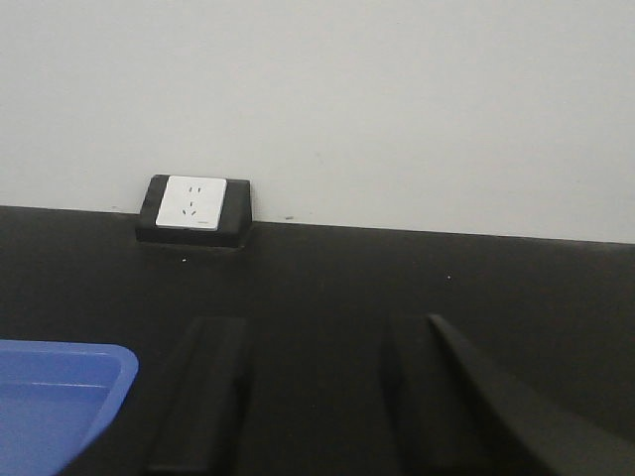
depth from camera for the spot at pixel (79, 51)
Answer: ~0.683 m
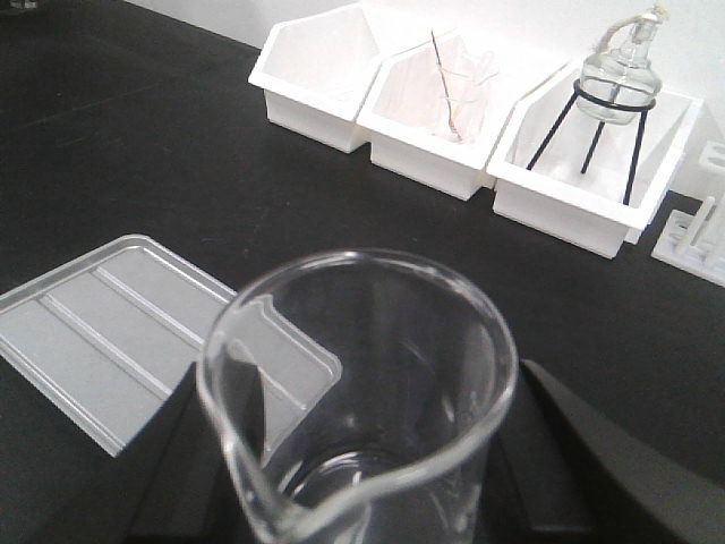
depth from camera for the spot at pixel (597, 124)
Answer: ~0.649 m
